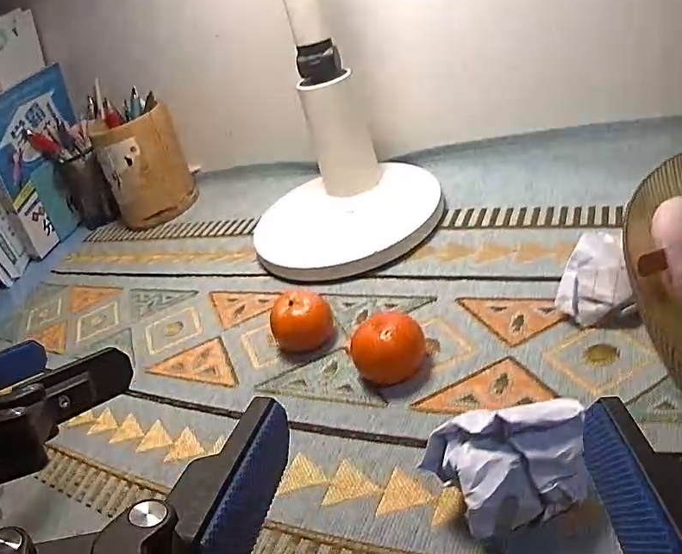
**Question:** Now find how far the patterned mat @ x=341, y=520 is from the crumpled paper ball @ x=517, y=473. No need to be exact.
**Answer:** 93mm

**Question:** Now find how far pixel x=658, y=519 is from pixel x=471, y=487. No need to be exact.
**Answer:** 116mm

**Question:** Now find how far pixel x=120, y=270 is from pixel x=238, y=139. No need to be exact.
**Answer:** 190mm

**Question:** Now find how far pixel x=215, y=420 is from pixel x=225, y=495. No need to be exact.
**Answer:** 231mm

**Question:** Nearer to camera: the patterned mat @ x=341, y=520, or pixel x=225, y=495?
**Answer:** Pixel x=225, y=495

